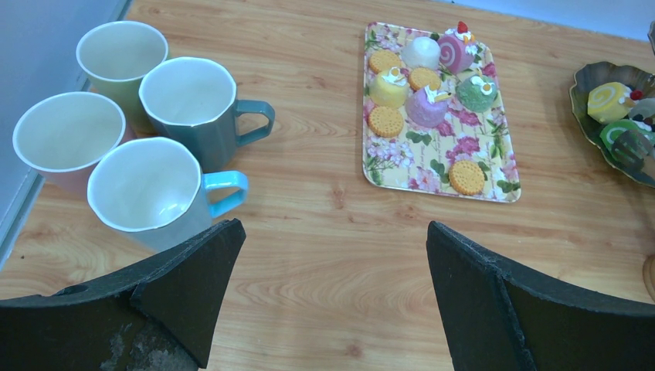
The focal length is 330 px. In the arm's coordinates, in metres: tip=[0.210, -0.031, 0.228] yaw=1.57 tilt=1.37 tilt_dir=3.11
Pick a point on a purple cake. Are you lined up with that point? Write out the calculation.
Purple cake: pixel (426, 104)
Spot straight below the gripper: (300, 304)
Gap right in the picture ~ 0.154 m
Gap up in the picture ~ 0.254 m
Picture right, in the arm's axes = (cos(yaw), sin(yaw)) = (cos(1.57), sin(1.57)) = (0.001, 1.000)
Picture up, in the arm's axes = (-sin(yaw), cos(yaw)) = (-1.000, 0.001)
Move = gap right * picture right + gap up * picture up = 0.154 * (0.001, 1.000) + 0.254 * (-1.000, 0.001) = (-0.254, 0.154) m
New position = tip + move = (0.210, -0.031) + (-0.254, 0.154) = (-0.044, 0.123) m
Length of the move = sqrt((-0.254)**2 + 0.154**2) = 0.297 m
Lined up (within 0.02 m)? 0.297 >= 0.02, so no
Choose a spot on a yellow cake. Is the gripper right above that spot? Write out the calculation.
Yellow cake: pixel (389, 85)
Spot straight below the gripper: (300, 304)
Gap right in the picture ~ 0.104 m
Gap up in the picture ~ 0.282 m
Picture right, in the arm's axes = (cos(yaw), sin(yaw)) = (cos(1.57), sin(1.57)) = (0.001, 1.000)
Picture up, in the arm's axes = (-sin(yaw), cos(yaw)) = (-1.000, 0.001)
Move = gap right * picture right + gap up * picture up = 0.104 * (0.001, 1.000) + 0.282 * (-1.000, 0.001) = (-0.282, 0.104) m
New position = tip + move = (0.210, -0.031) + (-0.282, 0.104) = (-0.072, 0.073) m
Length of the move = sqrt((-0.282)**2 + 0.104**2) = 0.301 m
Lined up (within 0.02 m)? 0.301 >= 0.02, so no
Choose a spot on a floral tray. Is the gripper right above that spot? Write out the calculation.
Floral tray: pixel (410, 158)
Spot straight below the gripper: (300, 304)
Gap right in the picture ~ 0.135 m
Gap up in the picture ~ 0.187 m
Picture right, in the arm's axes = (cos(yaw), sin(yaw)) = (cos(1.57), sin(1.57)) = (0.001, 1.000)
Picture up, in the arm's axes = (-sin(yaw), cos(yaw)) = (-1.000, 0.001)
Move = gap right * picture right + gap up * picture up = 0.135 * (0.001, 1.000) + 0.187 * (-1.000, 0.001) = (-0.187, 0.135) m
New position = tip + move = (0.210, -0.031) + (-0.187, 0.135) = (0.023, 0.104) m
Length of the move = sqrt((-0.187)**2 + 0.135**2) = 0.231 m
Lined up (within 0.02 m)? 0.231 >= 0.02, so no
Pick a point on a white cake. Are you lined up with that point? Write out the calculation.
White cake: pixel (422, 52)
Spot straight below the gripper: (300, 304)
Gap right in the picture ~ 0.161 m
Gap up in the picture ~ 0.360 m
Picture right, in the arm's axes = (cos(yaw), sin(yaw)) = (cos(1.57), sin(1.57)) = (0.001, 1.000)
Picture up, in the arm's axes = (-sin(yaw), cos(yaw)) = (-1.000, 0.001)
Move = gap right * picture right + gap up * picture up = 0.161 * (0.001, 1.000) + 0.360 * (-1.000, 0.001) = (-0.360, 0.161) m
New position = tip + move = (0.210, -0.031) + (-0.360, 0.161) = (-0.150, 0.130) m
Length of the move = sqrt((-0.360)**2 + 0.161**2) = 0.394 m
Lined up (within 0.02 m)? 0.394 >= 0.02, so no
